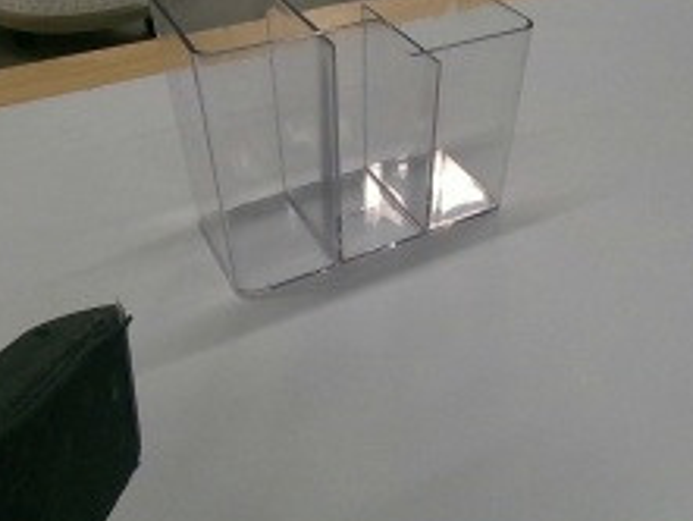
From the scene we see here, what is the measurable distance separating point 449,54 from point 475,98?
24mm

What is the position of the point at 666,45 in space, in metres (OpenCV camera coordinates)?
(0.208, -0.139, 0.437)

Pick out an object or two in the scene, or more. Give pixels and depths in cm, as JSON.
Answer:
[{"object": "box", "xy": [349, 120], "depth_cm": 24.1}]

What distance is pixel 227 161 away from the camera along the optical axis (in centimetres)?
23.0

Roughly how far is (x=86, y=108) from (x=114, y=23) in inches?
59.37

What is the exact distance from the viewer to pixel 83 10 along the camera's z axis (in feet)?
5.55

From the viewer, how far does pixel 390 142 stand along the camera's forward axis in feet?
0.84

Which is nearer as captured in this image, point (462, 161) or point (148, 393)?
point (148, 393)

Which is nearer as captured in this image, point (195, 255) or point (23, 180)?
point (195, 255)

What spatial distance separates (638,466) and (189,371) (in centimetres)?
15.5

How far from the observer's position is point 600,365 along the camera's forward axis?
0.24m

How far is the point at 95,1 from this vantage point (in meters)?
1.73

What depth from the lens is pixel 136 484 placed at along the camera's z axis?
0.21 m

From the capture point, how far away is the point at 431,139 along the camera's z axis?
0.26 metres

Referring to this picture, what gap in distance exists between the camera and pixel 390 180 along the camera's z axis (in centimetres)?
26.7

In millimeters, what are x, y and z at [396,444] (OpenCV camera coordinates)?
(17, 60, 219)

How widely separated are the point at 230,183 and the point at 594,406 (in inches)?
5.74

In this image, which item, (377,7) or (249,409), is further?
(377,7)
